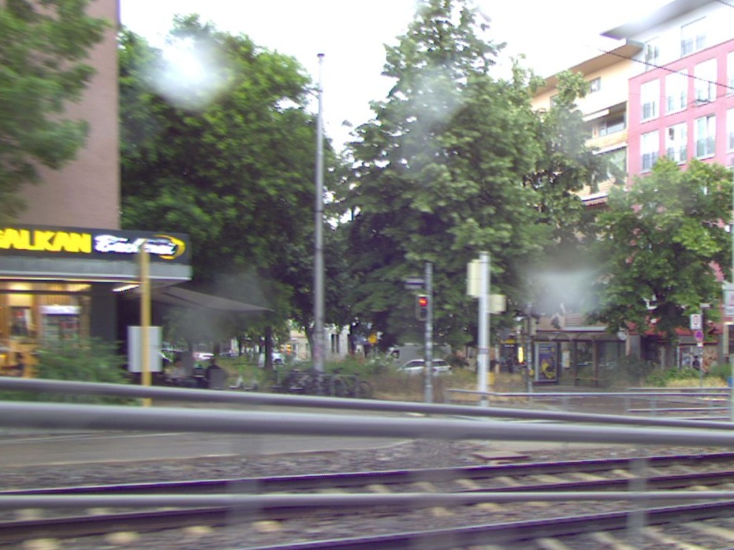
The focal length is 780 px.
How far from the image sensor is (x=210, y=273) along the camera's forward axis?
28.8 m

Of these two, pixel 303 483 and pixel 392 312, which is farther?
pixel 392 312

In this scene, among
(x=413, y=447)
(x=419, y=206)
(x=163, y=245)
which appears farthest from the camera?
(x=419, y=206)

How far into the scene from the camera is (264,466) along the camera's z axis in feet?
32.6

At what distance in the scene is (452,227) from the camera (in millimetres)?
23214

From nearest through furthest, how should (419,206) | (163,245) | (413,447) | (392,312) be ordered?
(413,447) → (163,245) → (419,206) → (392,312)

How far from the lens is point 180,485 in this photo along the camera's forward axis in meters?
8.75

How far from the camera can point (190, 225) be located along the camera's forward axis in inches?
929

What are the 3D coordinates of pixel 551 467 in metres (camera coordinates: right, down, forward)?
(2.70, 2.70, 11.01)

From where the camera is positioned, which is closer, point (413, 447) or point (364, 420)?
point (413, 447)

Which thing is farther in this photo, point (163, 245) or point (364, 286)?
point (364, 286)

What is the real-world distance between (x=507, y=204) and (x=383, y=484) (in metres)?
15.7

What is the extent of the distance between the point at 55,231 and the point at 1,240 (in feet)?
3.67

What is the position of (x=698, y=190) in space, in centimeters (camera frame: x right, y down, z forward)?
(1460, -357, 3360)

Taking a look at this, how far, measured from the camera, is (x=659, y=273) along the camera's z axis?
33630 mm

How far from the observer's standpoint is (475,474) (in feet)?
34.2

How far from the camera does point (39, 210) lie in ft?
62.2

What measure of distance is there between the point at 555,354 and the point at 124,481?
37416mm

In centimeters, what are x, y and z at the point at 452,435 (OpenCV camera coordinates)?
(147, 263, 1301)

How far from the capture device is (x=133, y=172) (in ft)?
83.9

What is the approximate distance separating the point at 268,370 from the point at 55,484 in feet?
83.7

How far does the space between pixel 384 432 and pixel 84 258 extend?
27.2 ft

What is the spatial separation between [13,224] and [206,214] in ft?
23.9
